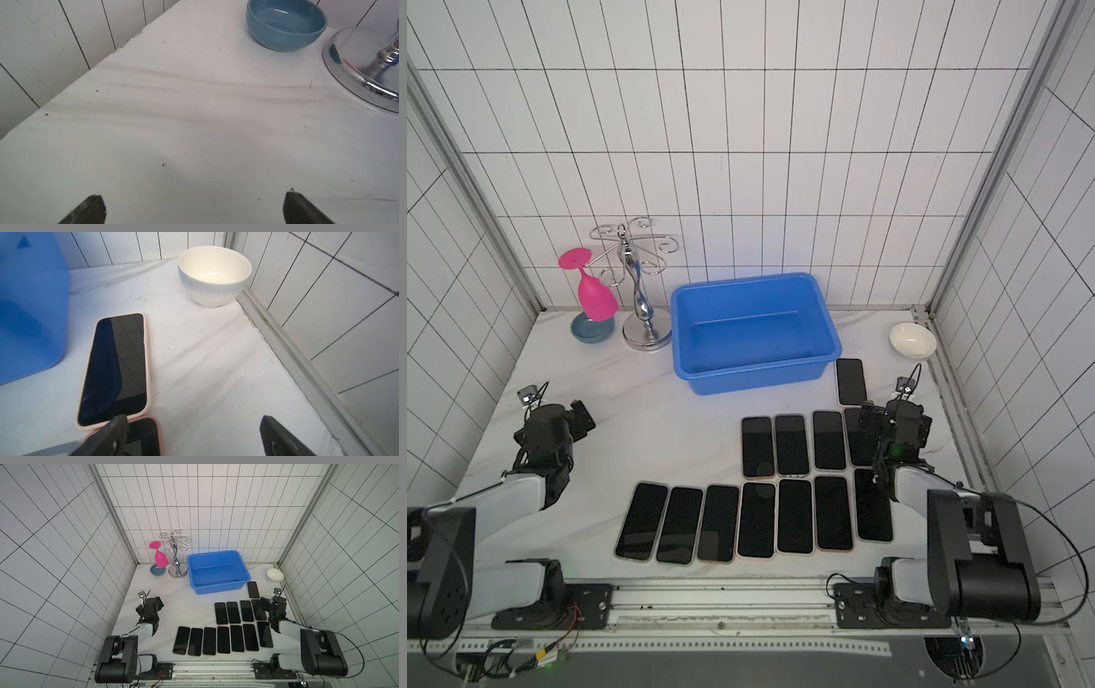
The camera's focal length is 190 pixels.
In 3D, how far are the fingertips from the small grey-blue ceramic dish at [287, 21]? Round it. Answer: 36 cm
